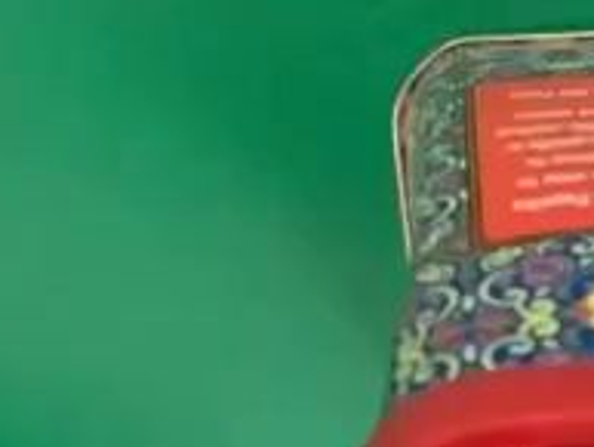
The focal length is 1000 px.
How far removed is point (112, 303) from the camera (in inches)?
5.42

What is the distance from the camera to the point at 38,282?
137 millimetres

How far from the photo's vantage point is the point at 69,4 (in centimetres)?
12.4

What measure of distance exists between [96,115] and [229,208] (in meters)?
0.018

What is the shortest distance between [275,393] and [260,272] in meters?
0.018

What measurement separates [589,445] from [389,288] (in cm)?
8.0

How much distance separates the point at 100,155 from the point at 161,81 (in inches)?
0.47

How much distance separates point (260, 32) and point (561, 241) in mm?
58

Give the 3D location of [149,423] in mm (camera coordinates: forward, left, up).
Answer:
(145, 20, -28)

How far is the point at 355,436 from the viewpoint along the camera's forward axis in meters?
0.144

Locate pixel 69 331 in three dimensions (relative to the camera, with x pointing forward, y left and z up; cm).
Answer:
(14.0, 2.8, -1.4)

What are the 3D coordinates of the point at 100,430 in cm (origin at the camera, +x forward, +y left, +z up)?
(14.6, 2.6, -2.9)

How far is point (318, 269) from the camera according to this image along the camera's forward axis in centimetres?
13.4

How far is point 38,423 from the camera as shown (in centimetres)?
14.6

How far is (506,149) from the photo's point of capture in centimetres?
9.4

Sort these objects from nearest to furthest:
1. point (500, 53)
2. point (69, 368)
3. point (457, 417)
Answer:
point (457, 417) → point (500, 53) → point (69, 368)

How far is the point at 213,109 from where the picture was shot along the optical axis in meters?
0.127

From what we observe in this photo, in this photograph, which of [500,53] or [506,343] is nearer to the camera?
[506,343]

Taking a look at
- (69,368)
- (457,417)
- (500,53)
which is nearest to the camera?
(457,417)

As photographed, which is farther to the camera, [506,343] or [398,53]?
[398,53]

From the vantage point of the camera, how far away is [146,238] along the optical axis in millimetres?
134

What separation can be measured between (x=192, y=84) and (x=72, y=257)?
27mm

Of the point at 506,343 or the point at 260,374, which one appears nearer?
the point at 506,343
